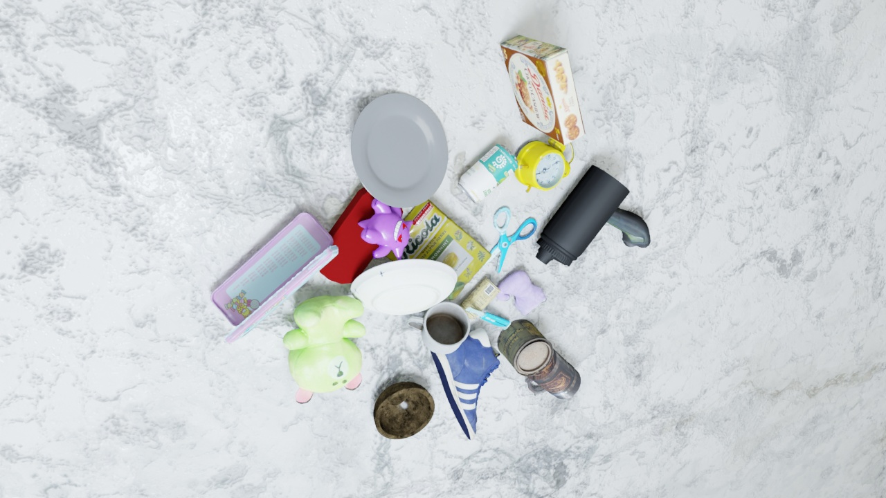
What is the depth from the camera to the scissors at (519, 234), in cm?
119.6
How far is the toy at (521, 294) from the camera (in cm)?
124.4
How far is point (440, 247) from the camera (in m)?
1.102
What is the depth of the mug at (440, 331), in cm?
116.4
